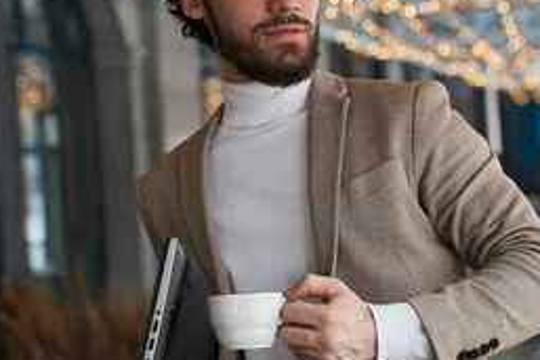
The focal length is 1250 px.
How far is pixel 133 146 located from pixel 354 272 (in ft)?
27.6

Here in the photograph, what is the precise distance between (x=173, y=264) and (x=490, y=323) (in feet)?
1.17

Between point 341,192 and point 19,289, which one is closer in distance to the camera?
point 341,192

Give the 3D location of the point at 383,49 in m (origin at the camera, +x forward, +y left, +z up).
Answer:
(13.50, -1.22, 1.40)

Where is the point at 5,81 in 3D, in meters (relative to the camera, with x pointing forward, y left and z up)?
(6.80, 1.40, 0.52)

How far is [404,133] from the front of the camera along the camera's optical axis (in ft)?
4.94

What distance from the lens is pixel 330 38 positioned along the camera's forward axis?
12.0m

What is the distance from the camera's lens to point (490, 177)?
147 centimetres

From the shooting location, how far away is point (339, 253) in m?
1.50

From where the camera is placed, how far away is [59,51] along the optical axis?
955 cm

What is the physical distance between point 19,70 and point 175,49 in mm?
1592

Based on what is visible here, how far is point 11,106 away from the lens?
22.5 ft

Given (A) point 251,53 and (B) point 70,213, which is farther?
(B) point 70,213

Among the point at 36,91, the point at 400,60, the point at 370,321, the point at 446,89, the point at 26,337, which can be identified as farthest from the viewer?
the point at 400,60

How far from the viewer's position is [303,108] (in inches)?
63.2

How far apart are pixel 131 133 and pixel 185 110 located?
65 cm

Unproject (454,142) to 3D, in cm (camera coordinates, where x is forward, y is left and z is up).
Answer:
(149, -22, 5)

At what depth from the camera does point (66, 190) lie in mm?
9559

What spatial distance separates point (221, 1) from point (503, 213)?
428 mm

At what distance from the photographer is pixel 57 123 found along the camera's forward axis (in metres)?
9.52

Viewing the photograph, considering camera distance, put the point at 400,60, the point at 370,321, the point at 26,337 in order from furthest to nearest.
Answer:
the point at 400,60
the point at 26,337
the point at 370,321

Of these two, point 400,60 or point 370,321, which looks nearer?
point 370,321

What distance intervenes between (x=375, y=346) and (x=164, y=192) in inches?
18.5
